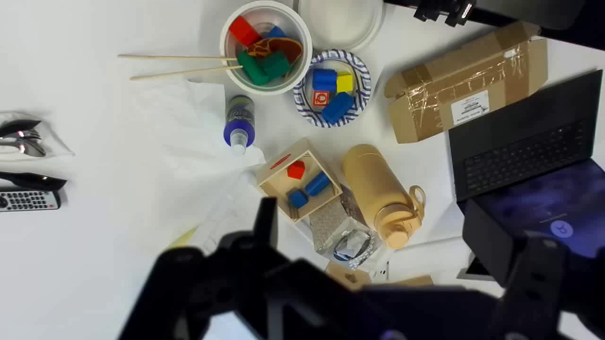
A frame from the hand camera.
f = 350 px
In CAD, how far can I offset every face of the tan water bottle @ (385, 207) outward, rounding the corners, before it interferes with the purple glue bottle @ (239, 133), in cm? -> 21.8
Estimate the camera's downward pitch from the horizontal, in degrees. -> 60
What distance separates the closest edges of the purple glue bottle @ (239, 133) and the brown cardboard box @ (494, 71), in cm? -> 25.2
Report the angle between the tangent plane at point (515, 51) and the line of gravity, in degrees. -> 88
